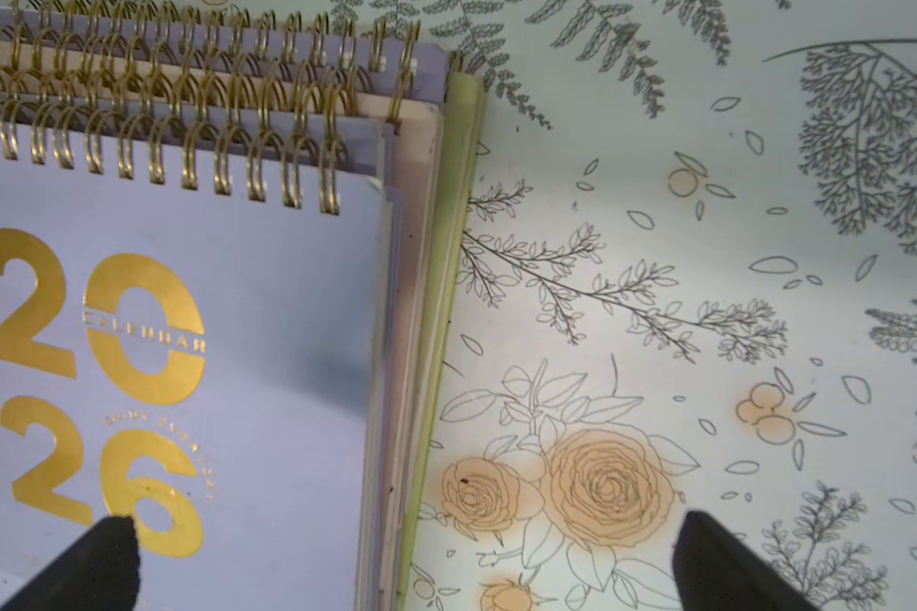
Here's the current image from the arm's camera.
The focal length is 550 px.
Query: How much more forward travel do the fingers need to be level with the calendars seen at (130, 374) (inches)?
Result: 1.9 inches.
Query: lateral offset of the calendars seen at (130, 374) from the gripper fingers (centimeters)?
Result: Left by 6.9 centimeters.
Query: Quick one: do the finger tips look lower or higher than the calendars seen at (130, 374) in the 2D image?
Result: Lower.
